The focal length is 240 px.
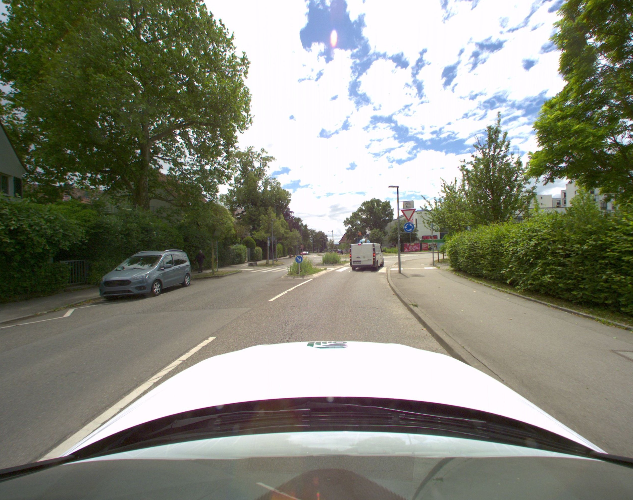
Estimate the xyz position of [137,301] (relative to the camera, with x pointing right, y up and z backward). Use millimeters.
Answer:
(-6050, -1736, -8464)

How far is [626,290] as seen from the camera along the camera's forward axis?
165 inches

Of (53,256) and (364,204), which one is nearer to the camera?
(53,256)

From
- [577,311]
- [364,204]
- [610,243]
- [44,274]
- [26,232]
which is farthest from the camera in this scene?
[364,204]

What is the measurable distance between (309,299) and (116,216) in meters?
11.9

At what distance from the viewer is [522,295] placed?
6330mm

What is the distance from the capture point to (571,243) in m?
5.19

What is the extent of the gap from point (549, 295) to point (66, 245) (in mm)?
15515

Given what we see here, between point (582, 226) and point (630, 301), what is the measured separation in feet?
4.96

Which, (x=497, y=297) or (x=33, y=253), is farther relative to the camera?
(x=33, y=253)

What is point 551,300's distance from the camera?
5.65 metres

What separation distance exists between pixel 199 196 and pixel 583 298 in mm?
27064

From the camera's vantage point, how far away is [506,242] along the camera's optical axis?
24.9 feet

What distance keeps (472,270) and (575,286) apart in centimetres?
553

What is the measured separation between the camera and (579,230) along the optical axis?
16.6ft

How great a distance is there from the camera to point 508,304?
5.64 m

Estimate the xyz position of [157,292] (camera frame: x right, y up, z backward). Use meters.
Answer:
(-5.99, -1.60, -9.40)

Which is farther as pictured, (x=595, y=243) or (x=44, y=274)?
(x=44, y=274)

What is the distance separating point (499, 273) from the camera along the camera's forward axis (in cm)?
813

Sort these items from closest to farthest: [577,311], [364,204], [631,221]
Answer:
[631,221], [577,311], [364,204]

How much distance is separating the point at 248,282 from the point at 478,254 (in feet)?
34.1

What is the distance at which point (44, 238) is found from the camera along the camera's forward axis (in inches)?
339

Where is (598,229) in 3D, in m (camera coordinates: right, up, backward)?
(5.69, 0.40, -4.73)
